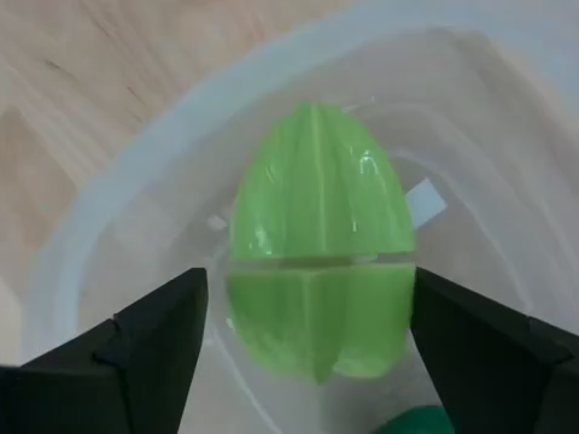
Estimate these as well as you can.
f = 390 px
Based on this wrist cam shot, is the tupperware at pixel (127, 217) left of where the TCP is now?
yep
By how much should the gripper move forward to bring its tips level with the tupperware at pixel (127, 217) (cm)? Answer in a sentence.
The gripper's remaining advance to be level with the tupperware at pixel (127, 217) is 4.0 centimeters.
